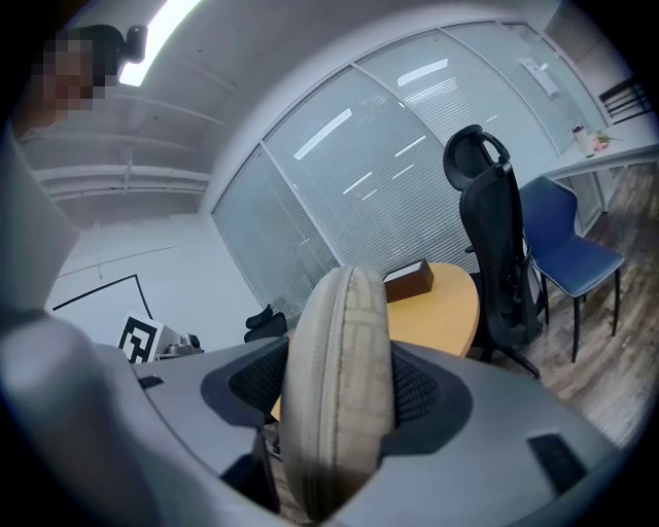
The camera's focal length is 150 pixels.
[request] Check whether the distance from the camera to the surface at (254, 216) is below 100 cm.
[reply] Nope
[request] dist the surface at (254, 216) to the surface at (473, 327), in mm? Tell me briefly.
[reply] Measured point to point, the surface at (254, 216) and the surface at (473, 327) are 1673 mm apart.
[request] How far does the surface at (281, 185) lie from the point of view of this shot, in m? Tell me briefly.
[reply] Looking through the camera, the surface at (281, 185) is about 1.222 m away.
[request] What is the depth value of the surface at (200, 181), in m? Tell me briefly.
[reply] The surface at (200, 181) has a depth from the camera of 1.433 m.
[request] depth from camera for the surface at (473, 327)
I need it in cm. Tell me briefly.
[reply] Seen from the camera, the surface at (473, 327) lies at a depth of 25.8 cm.
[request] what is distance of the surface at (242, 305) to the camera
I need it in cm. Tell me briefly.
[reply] Seen from the camera, the surface at (242, 305) lies at a depth of 151.3 cm.
